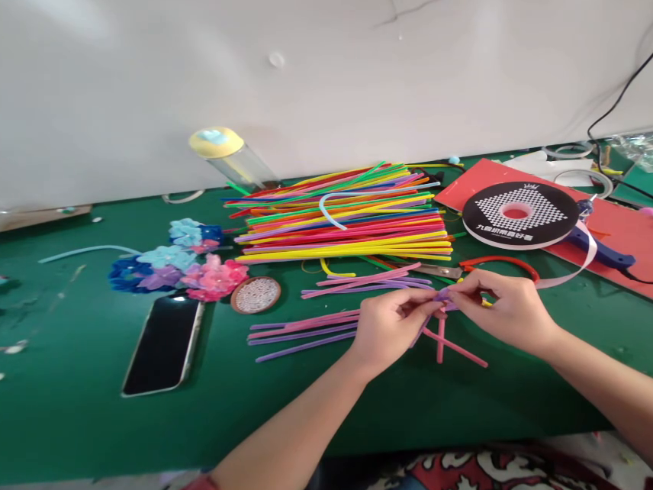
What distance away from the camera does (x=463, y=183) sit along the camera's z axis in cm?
36.2

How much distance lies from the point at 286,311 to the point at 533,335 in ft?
1.003

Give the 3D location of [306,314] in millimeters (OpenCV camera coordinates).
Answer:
(-23, 128, 362)

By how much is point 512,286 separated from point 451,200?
24.4cm

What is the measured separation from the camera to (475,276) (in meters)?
0.193

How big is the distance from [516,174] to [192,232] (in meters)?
0.548

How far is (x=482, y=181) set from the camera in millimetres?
351

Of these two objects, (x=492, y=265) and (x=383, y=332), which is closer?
(x=383, y=332)

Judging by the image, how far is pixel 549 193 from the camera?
0.873 feet

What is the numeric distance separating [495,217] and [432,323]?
212 millimetres

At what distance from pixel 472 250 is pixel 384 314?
0.655 ft

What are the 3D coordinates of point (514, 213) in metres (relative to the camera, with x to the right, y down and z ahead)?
(0.287, -0.063, 0.303)

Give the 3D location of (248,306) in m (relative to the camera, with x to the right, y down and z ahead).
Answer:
(-0.103, 0.115, 0.396)

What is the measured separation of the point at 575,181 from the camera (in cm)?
30.3

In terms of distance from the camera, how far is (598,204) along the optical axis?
0.261 meters

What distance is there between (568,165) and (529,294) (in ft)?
1.221

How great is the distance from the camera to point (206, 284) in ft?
1.281

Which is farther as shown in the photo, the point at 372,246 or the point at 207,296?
the point at 207,296

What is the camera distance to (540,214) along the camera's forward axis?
0.260m

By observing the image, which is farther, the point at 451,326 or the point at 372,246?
the point at 372,246

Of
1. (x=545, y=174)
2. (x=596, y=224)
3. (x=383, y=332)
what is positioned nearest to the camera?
(x=383, y=332)

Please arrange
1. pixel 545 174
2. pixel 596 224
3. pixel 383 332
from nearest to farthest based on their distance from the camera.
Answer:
pixel 383 332, pixel 596 224, pixel 545 174

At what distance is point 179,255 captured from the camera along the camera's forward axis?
0.439 meters
